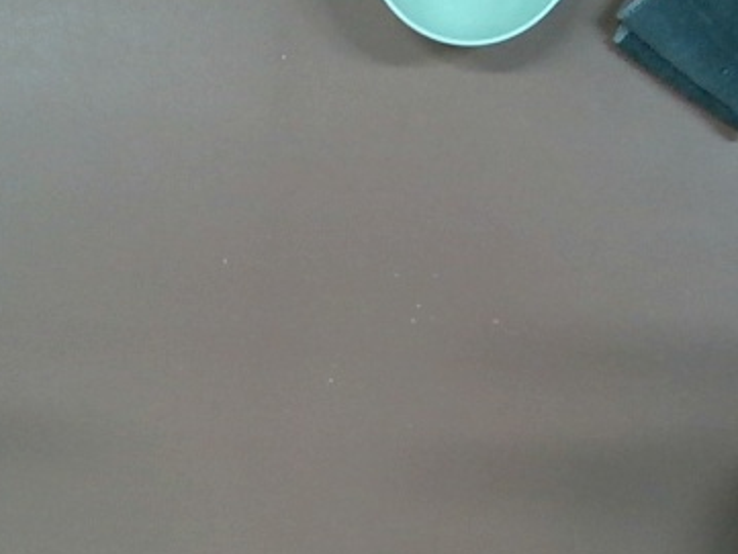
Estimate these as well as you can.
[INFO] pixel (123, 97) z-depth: 20.0in
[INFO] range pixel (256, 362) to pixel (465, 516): 7.1in
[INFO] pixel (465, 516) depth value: 21.5in
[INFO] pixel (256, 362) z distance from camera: 20.9in
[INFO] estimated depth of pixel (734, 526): 21.5in
